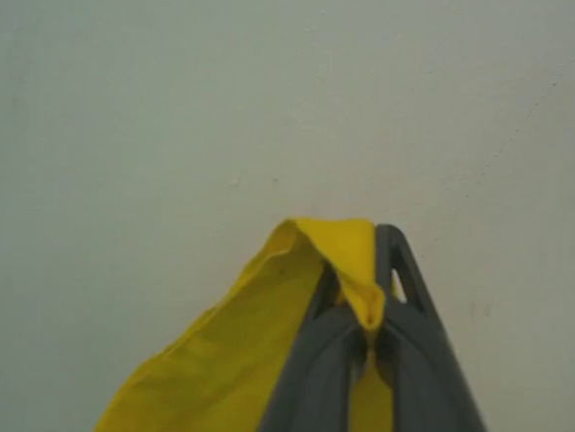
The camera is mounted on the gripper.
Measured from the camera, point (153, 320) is twenty-five centimetres away.
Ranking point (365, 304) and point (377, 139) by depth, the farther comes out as point (377, 139).
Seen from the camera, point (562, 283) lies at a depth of twenty-four centimetres.
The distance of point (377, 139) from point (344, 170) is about two centimetres.
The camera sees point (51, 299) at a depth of twenty-five centimetres.
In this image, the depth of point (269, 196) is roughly twenty-three centimetres.
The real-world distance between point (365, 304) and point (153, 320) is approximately nineteen centimetres.
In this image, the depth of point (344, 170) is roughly twenty-two centimetres.
